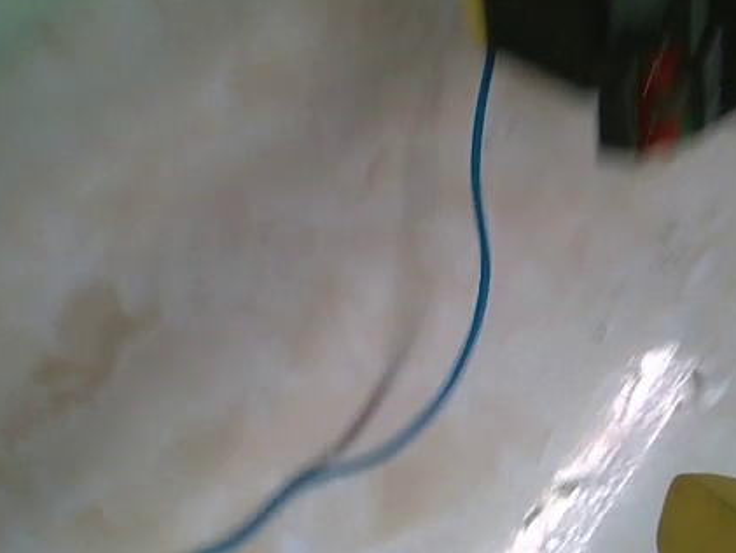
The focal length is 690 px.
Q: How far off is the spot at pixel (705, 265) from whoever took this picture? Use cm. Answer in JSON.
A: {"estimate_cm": 25.9}
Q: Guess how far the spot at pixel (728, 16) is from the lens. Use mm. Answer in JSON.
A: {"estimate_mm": 129}
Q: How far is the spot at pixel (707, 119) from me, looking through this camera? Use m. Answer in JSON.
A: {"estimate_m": 0.133}
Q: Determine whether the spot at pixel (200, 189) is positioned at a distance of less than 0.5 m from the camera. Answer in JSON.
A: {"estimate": true}
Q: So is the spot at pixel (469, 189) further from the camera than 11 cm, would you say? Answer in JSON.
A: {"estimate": true}
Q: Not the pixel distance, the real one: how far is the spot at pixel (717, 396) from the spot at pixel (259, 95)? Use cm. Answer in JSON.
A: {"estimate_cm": 19.4}
